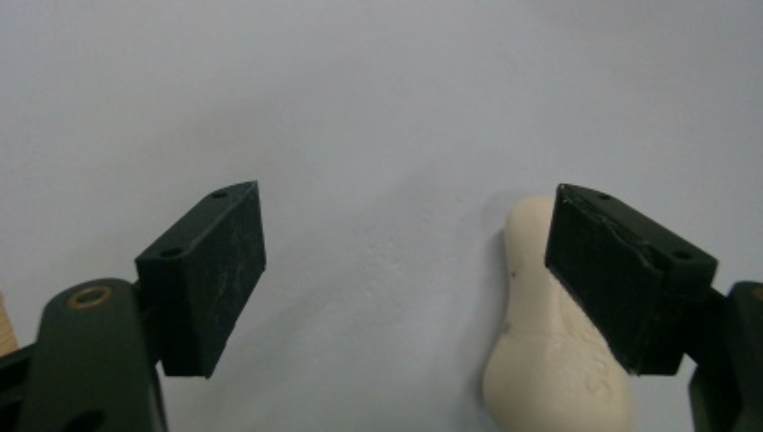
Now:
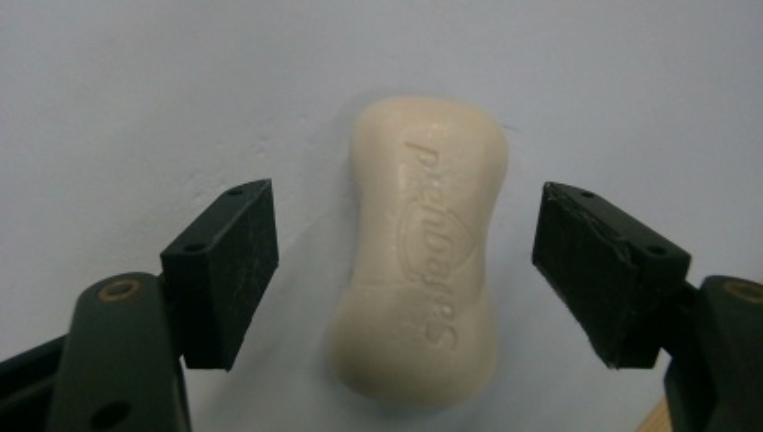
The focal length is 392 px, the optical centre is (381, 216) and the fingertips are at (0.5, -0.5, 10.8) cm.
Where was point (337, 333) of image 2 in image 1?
[497, 378]
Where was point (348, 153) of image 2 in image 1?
[495, 234]
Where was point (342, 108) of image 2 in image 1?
[490, 199]
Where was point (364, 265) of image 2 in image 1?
[525, 318]
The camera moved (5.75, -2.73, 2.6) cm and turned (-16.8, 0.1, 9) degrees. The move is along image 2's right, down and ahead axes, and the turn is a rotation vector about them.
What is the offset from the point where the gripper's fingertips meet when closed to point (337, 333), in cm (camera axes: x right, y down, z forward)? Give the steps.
Same point in image 1: (497, 378)
Lens distortion: small
With the camera's turn undone = (497, 378) rotated by (16.8, -0.1, -9) degrees = (502, 237)
Parallax in x = 502 - 337 = 165 px
Pixels from centre = 502 - 381 = 121 px
Depth = (focal length * move right - pixels from centre * move ahead) / parallax = (392 * 5.75 - 121 * 2.6) / 165 = (2254 - 314.6) / 165 = 1939.4 / 165 = 11.8 cm
Right of the camera = (x - centre x) * depth / focal length = (337 - 381) * 11.8 / 392 = -1.3 cm
Down from the camera = (y - centre y) * depth / focal length = (333 - 216) * 11.8 / 392 = 3.5 cm
Offset = (right, down, depth) - fingertips = (-1.3, 3.5, 11.8) - (0.5, -0.5, 10.8) = (-1.8, 4.0, 1.0) cm
Between the fingers? no
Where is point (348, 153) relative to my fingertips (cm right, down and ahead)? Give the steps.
Same point in image 1: (495, 234)
Lens distortion: small
With the camera's turn undone = (495, 234) rotated by (16.8, -0.1, -9) degrees = (491, 98)
Parallax in x = 491 - 348 = 143 px
Pixels from centre = 491 - 381 = 110 px
Depth = (focal length * move right - pixels from centre * move ahead) / parallax = (392 * 5.75 - 110 * 2.6) / 143 = (2254 - 286) / 143 = 1968 / 143 = 13.8 cm
Right of the camera = (x - centre x) * depth / focal length = (348 - 381) * 13.8 / 392 = -1.2 cm
Down from the camera = (y - centre y) * depth / focal length = (153 - 216) * 13.8 / 392 = -2.2 cm
Offset = (right, down, depth) - fingertips = (-1.2, -2.2, 13.8) - (0.5, -0.5, 10.8) = (-1.7, -1.7, 3.0) cm
Between the fingers? no
